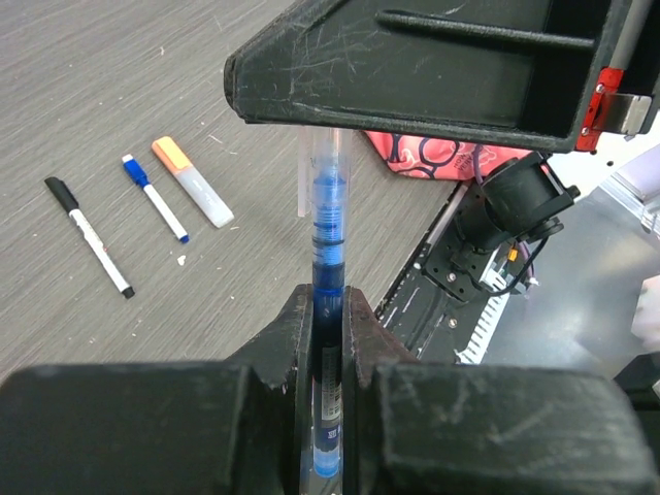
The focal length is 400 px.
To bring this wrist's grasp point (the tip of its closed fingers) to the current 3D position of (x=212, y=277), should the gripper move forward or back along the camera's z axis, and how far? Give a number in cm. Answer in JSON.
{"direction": "forward", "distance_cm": 25.9}

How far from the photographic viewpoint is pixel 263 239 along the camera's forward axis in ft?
1.449

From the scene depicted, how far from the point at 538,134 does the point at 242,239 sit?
367 mm

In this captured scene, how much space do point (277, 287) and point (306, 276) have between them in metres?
0.035

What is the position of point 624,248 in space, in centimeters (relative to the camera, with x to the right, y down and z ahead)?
(45.9, -0.2, 62.4)

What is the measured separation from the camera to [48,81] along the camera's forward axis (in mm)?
429

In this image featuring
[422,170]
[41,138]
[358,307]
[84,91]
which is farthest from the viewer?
[422,170]

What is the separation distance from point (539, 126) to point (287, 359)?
3.26 inches

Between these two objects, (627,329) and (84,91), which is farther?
(627,329)

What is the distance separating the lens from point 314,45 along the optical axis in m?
0.086

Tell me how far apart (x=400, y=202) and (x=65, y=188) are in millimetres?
372

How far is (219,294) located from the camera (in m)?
0.405

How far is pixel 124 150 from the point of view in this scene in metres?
0.428

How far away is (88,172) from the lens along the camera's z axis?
40.7 centimetres

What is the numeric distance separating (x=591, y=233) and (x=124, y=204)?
0.642 m

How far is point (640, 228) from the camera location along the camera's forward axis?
2.145ft

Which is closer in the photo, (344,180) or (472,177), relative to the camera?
(344,180)

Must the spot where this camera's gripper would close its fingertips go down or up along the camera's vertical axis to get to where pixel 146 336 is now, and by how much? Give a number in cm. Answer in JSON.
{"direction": "down", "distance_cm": 6.3}

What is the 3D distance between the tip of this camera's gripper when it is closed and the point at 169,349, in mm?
276

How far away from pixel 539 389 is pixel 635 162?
0.790 meters

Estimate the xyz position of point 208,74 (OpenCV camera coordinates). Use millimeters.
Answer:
(-151, -217, 499)

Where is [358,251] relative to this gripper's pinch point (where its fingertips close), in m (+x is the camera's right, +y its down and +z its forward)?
(0.035, -0.015, 0.325)

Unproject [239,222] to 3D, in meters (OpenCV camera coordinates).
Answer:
(-0.098, -0.030, 0.440)

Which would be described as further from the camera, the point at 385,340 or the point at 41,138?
the point at 41,138

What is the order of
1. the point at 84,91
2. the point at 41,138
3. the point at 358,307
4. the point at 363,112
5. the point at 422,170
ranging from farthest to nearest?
the point at 422,170 → the point at 84,91 → the point at 41,138 → the point at 358,307 → the point at 363,112

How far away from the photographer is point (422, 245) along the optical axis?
0.506 meters

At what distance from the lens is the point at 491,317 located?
0.497m
